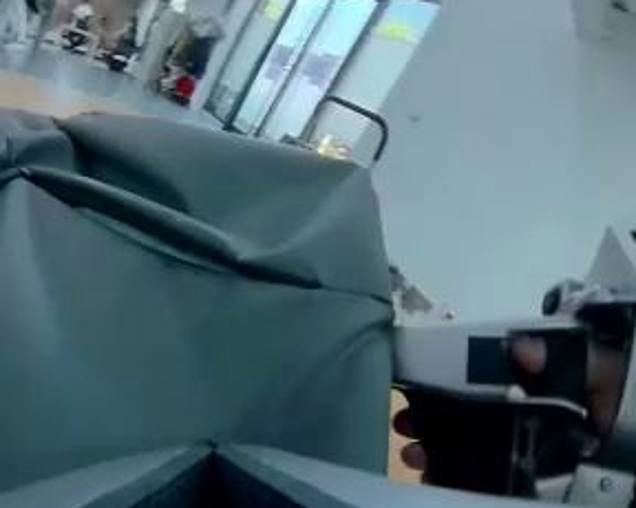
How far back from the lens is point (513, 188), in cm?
~237.1 centimetres
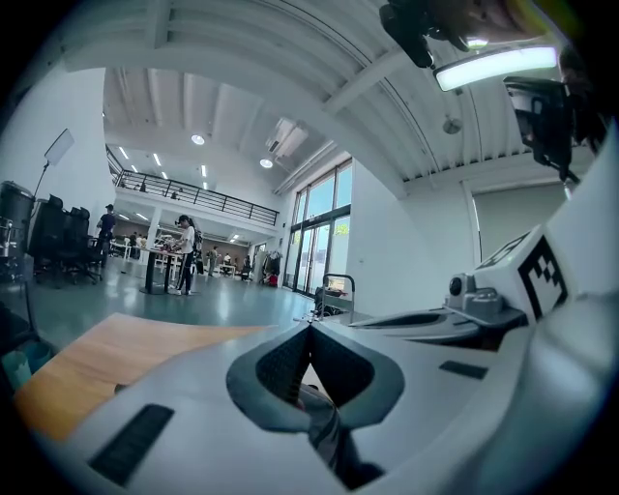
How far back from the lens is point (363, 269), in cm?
~292.7 centimetres
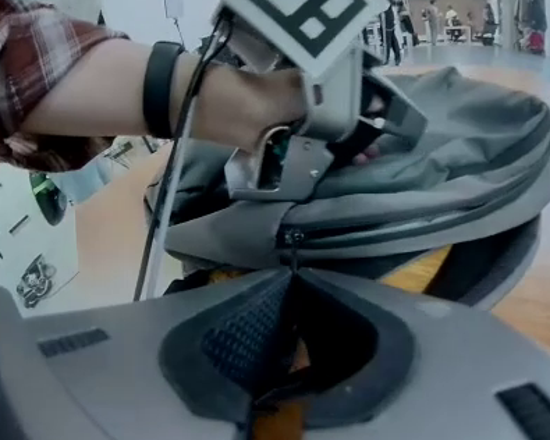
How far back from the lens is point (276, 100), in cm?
~12.8 centimetres
